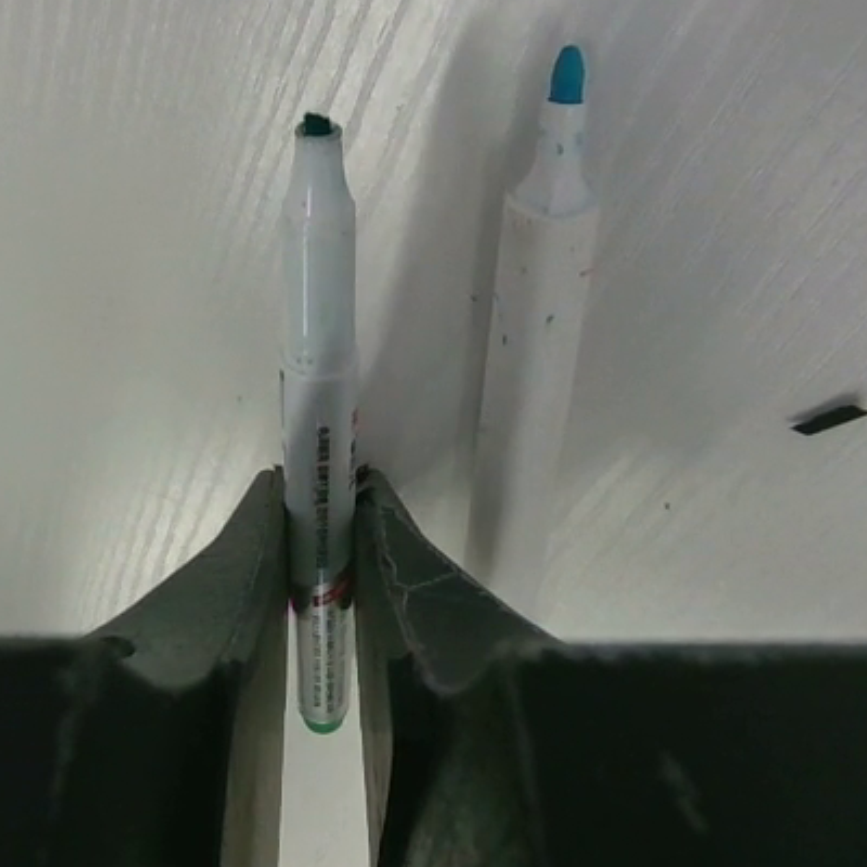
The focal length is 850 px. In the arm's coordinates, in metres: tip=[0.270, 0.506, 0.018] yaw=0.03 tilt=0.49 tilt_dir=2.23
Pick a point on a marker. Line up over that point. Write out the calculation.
Marker: pixel (317, 217)
Going straight down, the gripper lands at: (328, 470)
Error right in the picture ≈ 0.008 m
Error up in the picture ≈ 0.056 m
Picture right, in the arm's axes = (cos(yaw), sin(yaw)) = (cos(0.03), sin(0.03)) = (1.000, 0.030)
Picture up, in the arm's axes = (-sin(yaw), cos(yaw)) = (-0.030, 1.000)
Move = error right × picture right + error up × picture up = 0.008 × (1.000, 0.030) + 0.056 × (-0.030, 1.000) = (0.006, 0.056) m
Goal = tip + move = (0.270, 0.506) + (0.006, 0.056) = (0.276, 0.562) m
Length of the move = √(0.006² + 0.056²) = 0.056 m
Lined up to begin with (within 0.02 m)? 0.056 ≥ 0.02, so no
